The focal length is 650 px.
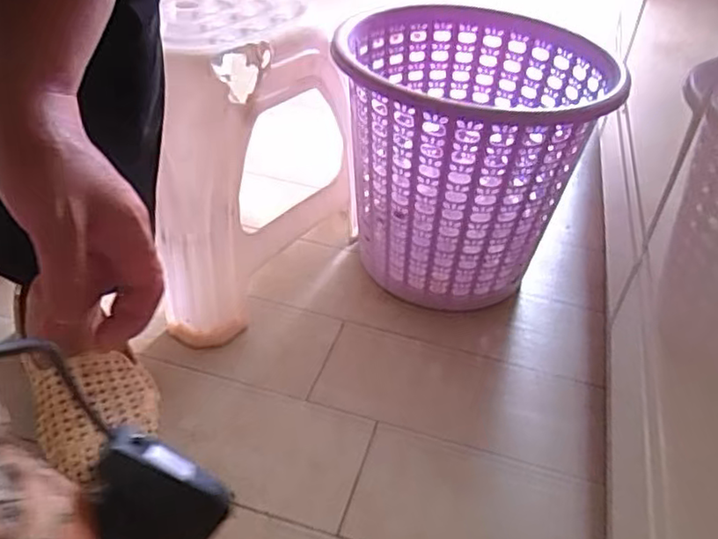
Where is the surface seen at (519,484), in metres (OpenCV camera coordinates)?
(0.136, 0.182, 0.544)

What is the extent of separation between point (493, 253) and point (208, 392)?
0.304m

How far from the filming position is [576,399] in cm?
62.5

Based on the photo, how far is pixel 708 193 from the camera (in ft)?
1.940

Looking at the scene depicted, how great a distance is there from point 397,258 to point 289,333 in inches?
5.33

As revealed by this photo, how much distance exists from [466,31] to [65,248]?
570 millimetres

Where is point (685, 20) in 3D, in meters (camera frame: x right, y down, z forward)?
(0.348, -0.266, 0.682)

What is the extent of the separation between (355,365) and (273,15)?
13.51 inches

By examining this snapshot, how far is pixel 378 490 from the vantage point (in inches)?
20.97

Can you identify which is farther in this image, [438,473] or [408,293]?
[408,293]

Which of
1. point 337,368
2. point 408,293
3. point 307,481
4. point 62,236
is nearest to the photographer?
point 62,236

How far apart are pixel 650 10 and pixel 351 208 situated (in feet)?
1.343

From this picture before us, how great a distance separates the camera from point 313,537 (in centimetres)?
49.6

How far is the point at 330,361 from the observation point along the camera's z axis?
63.9cm

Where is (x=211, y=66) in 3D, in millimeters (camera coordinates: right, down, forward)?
(-122, -168, 542)

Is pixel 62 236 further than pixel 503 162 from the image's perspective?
No

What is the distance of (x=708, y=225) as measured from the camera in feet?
1.971

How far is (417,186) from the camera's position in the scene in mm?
597

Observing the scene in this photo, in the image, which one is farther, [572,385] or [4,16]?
[572,385]

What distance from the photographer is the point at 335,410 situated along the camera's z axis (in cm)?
59.1

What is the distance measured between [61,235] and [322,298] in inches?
16.87

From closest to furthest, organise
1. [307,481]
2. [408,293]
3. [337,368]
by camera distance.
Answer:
[307,481]
[337,368]
[408,293]

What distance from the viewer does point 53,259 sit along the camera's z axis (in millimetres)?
301
